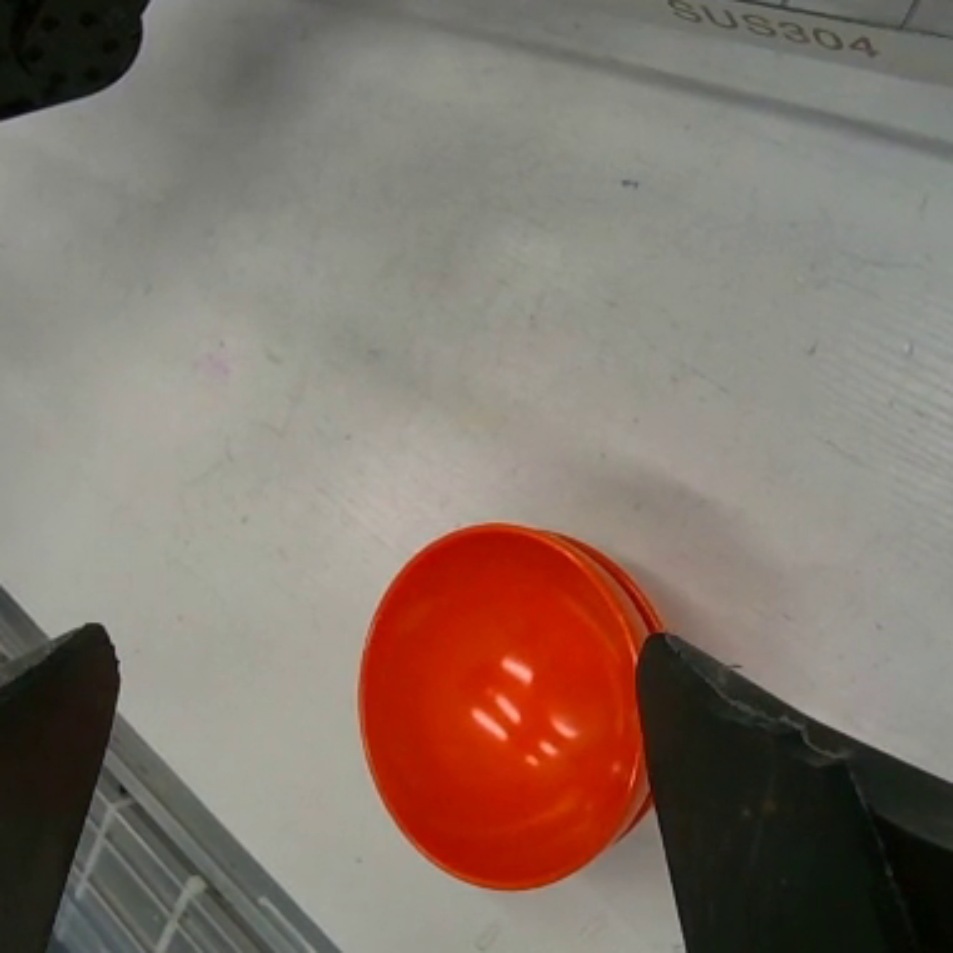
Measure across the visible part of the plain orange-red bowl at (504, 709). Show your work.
True size ≈ 11.1 cm
Edges: (496, 888), (517, 526)
Size in pixels = sqrt((517 - 496)^2 + (888 - 526)^2) = 363 px
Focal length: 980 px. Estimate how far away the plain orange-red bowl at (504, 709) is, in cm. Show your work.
Depth = focal length * true size / size in pixels = 980 * 11.1 / 363 = 30.0 cm
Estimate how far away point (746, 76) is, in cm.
34.5
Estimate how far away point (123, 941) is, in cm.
52.2
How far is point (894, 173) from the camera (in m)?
0.317
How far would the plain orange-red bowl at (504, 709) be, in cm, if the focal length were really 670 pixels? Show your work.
Depth = focal length * true size / size in pixels = 670 * 11.1 / 363 = 20.5 cm
